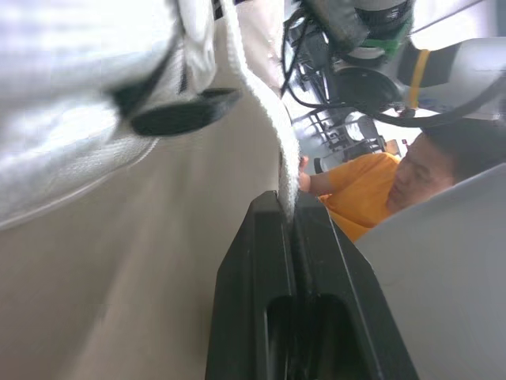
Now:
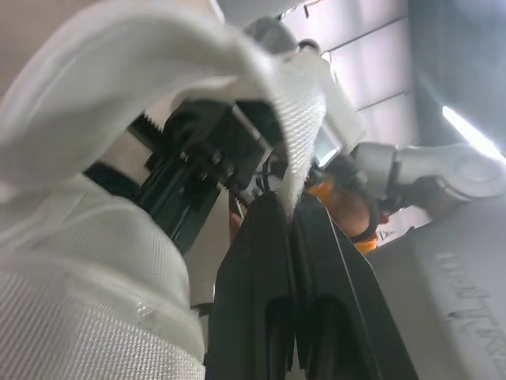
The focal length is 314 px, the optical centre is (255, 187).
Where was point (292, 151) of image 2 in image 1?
moved
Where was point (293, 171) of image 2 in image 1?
moved
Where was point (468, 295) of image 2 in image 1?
out of view
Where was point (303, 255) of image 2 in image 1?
on the gripper
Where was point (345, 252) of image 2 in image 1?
on the gripper
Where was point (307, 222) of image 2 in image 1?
on the gripper
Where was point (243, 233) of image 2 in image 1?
on the gripper
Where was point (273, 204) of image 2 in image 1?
on the gripper
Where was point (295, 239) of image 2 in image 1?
on the gripper
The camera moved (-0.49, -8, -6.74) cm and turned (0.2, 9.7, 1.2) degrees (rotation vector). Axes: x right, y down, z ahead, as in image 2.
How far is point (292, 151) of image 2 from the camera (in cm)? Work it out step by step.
Match in image 1: it moved, so can't triangulate
Estimated depth ≈ 7.4 cm
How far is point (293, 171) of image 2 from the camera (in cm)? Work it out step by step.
Match in image 1: it moved, so can't triangulate
Estimated depth ≈ 7.6 cm
